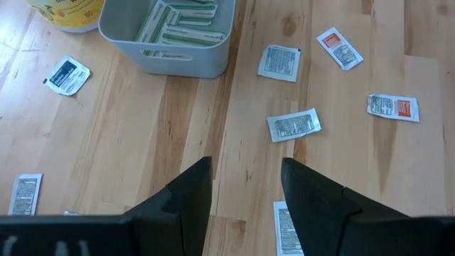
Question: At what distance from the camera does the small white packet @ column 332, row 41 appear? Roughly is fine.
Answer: 31 centimeters.

